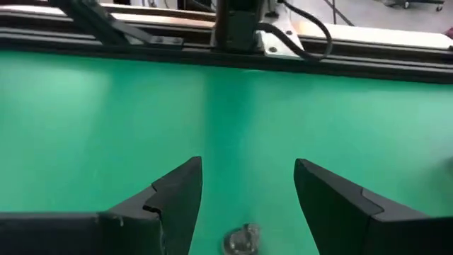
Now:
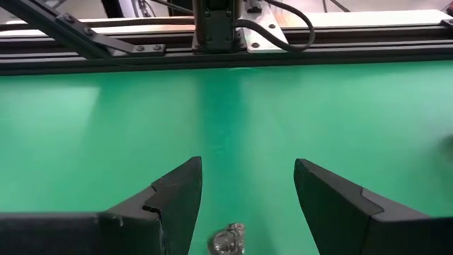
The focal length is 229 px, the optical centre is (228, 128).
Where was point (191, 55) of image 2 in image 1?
[208, 52]
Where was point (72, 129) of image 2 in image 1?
[84, 112]
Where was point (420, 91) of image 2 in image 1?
[426, 112]
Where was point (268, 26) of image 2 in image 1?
[286, 32]
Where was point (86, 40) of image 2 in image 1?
[105, 24]
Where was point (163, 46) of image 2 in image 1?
[181, 40]
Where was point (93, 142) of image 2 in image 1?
[105, 127]
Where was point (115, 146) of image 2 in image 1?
[126, 134]
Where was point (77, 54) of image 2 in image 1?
[94, 38]
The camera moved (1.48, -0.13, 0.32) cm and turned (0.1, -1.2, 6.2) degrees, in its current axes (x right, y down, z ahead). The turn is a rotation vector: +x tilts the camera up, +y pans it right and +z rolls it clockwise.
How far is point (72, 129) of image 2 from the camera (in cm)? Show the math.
Same point in image 1: (84, 112)
Lens distortion: small
Without the rotation = (84, 112) rotated by (-0.1, 1.2, -6.2) degrees = (90, 128)
Parallax in x = 90 - 72 = 18 px
Pixels from centre = 90 - 228 = -138 px
Depth = (focal length · move right - pixels from centre · move ahead) / parallax = (229 · 1.48 - (-138) · 0.32) / 18 = (338.92 - (-44.16)) / 18 = 383.08 / 18 = 21.3 cm
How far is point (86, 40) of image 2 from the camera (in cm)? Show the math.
Same point in image 1: (105, 24)
Lens distortion: small
Without the rotation = (105, 24) rotated by (-0.1, 1.2, -6.2) degrees = (101, 39)
Parallax in x = 101 - 86 = 15 px
Pixels from centre = 101 - 228 = -127 px
Depth = (focal length · move right - pixels from centre · move ahead) / parallax = (229 · 1.48 - (-127) · 0.32) / 15 = (338.92 - (-40.64)) / 15 = 379.56 / 15 = 25.3 cm
